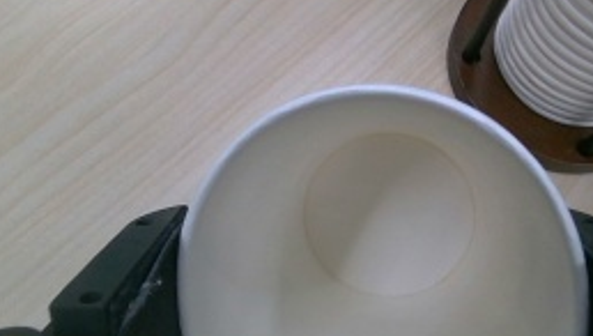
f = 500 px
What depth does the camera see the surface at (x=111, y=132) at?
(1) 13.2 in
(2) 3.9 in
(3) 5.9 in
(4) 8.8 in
(4) 8.8 in
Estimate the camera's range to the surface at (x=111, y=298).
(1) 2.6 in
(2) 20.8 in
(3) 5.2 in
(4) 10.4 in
(1) 2.6 in
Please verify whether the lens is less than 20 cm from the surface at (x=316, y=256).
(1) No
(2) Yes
(2) Yes
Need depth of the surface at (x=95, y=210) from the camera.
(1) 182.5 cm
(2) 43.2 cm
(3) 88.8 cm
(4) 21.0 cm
(4) 21.0 cm
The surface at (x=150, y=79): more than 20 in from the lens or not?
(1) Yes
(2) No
(2) No
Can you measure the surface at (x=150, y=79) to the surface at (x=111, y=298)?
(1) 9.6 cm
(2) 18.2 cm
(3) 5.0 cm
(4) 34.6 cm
(2) 18.2 cm
